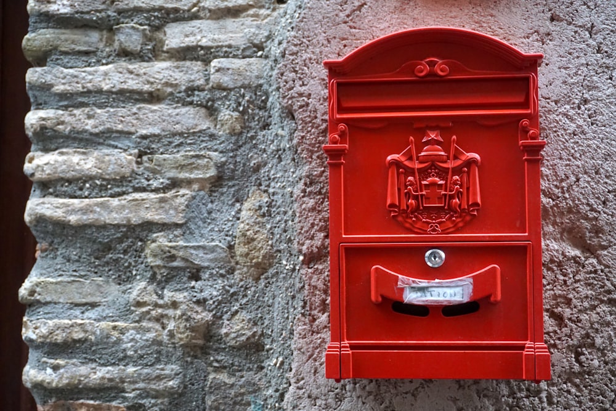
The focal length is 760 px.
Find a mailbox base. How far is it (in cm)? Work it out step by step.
Position in the image: (440, 363)
Endpoints: (325, 363), (549, 363)
Size in the image = 549 - 325 = 224 px
Physical size ≈ 25.3 cm
Depth = focal length · physical size / size in the image = 760 · 25.3 / 224 = 85.8 cm
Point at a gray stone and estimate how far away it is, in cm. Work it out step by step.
Position in the image: (119, 121)
Endpoints: (25, 121), (210, 119)
Size in the image = √((210 - 25)² + (121 - 119)²) = 185 px
Physical size ≈ 25.3 cm
Depth = focal length · physical size / size in the image = 760 · 25.3 / 185 = 103.9 cm
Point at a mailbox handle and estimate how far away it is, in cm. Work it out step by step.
Position in the image: (416, 285)
Endpoints: (370, 288), (499, 286)
Size in the image = √((499 - 370)² + (288 - 286)²) = 129 px
Physical size ≈ 14.6 cm
Depth = focal length · physical size / size in the image = 760 · 14.6 / 129 = 86.0 cm
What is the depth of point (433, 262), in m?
0.87
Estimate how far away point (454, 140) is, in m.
0.87
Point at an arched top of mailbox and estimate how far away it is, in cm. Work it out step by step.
Position in the image: (434, 47)
Endpoints: (323, 62), (541, 55)
Size in the image = √((541 - 323)² + (62 - 55)²) = 218 px
Physical size ≈ 25.3 cm
Depth = focal length · physical size / size in the image = 760 · 25.3 / 218 = 88.2 cm
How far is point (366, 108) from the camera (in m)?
0.89
